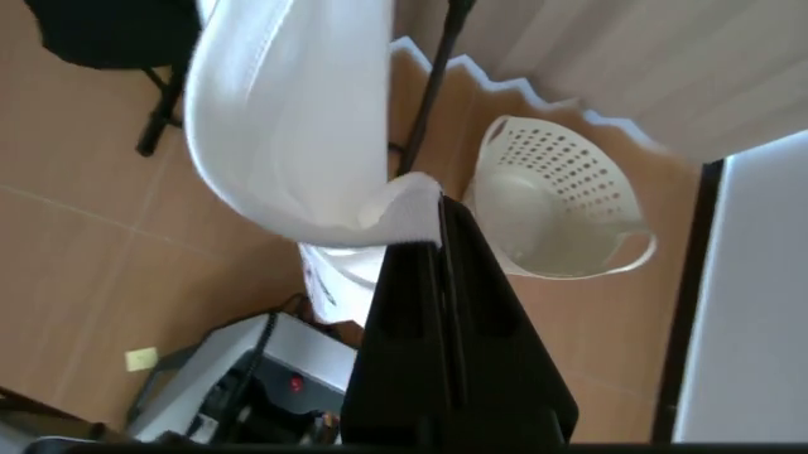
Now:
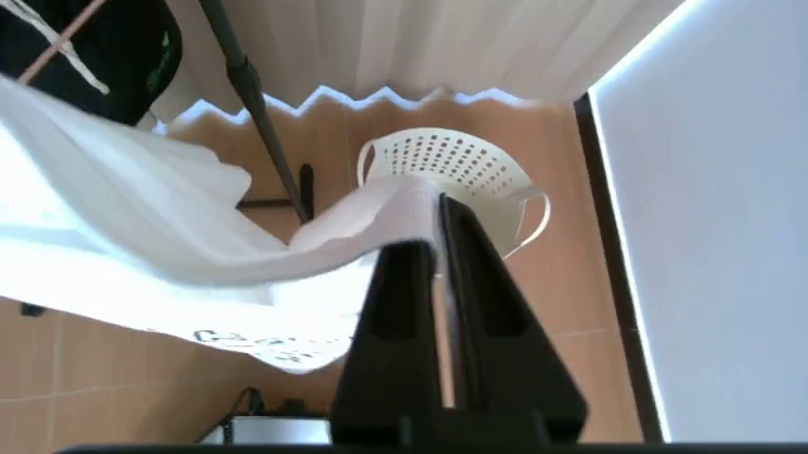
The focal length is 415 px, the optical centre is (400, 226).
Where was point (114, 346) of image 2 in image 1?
[196, 210]
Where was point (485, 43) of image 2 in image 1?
[648, 68]
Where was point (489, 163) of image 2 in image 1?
[602, 185]
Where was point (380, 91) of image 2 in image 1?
[517, 80]
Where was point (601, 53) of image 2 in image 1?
[763, 123]
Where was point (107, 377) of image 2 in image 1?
[180, 234]
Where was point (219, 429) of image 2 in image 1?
[265, 316]
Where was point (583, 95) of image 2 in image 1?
[718, 161]
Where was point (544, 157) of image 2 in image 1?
[650, 205]
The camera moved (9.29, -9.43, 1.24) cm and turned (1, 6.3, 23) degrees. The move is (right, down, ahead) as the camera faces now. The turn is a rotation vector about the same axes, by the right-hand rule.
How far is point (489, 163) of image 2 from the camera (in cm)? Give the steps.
In image 1: (602, 185)
Lens distortion: small
Without the rotation = (602, 185) rotated by (-1, -6.3, -23) degrees = (520, 130)
Shift in y = 130 − 163 = -33 px
Pixels from centre = 130 − 226 = -96 px
Depth = (focal length × move down − pixels from centre × move ahead) ÷ shift = (415 × (-9.43) − (-96) × 1.24) ÷ (-33) = (-3913.45 − (-119.04)) ÷ (-33) = -3794.41 ÷ (-33) = 115.0 cm
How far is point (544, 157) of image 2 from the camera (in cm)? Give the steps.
In image 1: (650, 205)
Lens distortion: small
Without the rotation = (650, 205) rotated by (-1, -6.3, -23) degrees = (567, 131)
Shift in y = 131 − 157 = -26 px
Pixels from centre = 131 − 226 = -95 px
Depth = (focal length × move down − pixels from centre × move ahead) ÷ shift = (415 × (-9.43) − (-95) × 1.24) ÷ (-26) = (-3913.45 − (-117.8)) ÷ (-26) = -3795.65 ÷ (-26) = 146.0 cm
